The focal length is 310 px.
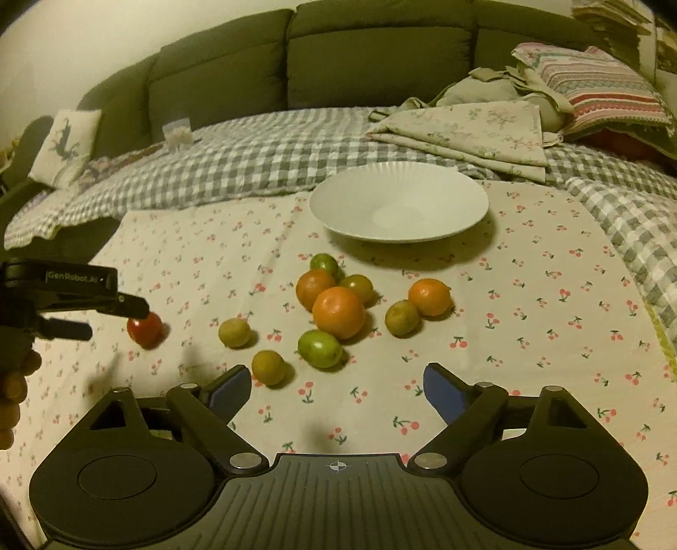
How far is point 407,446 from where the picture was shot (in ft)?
0.593

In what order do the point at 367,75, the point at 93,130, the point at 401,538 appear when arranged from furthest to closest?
the point at 93,130 > the point at 367,75 > the point at 401,538

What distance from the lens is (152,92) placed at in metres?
0.888

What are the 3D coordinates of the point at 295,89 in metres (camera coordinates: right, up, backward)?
(-0.140, 0.644, -0.843)

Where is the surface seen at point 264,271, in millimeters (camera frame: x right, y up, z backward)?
(-82, 24, -338)

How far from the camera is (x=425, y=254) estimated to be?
0.329 m

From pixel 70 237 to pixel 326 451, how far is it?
0.885m

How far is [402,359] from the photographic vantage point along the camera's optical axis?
0.235 m

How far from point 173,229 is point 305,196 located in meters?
0.228

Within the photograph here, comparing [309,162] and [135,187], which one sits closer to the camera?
[309,162]

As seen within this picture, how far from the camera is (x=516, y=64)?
0.648 metres

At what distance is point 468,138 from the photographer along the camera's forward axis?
1.529 feet

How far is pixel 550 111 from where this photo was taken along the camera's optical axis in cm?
43.2

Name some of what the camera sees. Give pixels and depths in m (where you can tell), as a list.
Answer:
- striped cushion (601,89)
- small pillow (65,143)
- green sofa (372,54): 0.730 m
- green fruit (319,349): 0.228 m
- grey checked blanket (254,156): 0.494 m
- white plate (398,203): 0.409 m

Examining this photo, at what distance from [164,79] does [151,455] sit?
1.335 meters

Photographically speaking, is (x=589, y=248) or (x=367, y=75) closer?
(x=589, y=248)

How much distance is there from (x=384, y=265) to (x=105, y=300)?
0.258m

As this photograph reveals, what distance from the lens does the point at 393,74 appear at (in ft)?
2.418
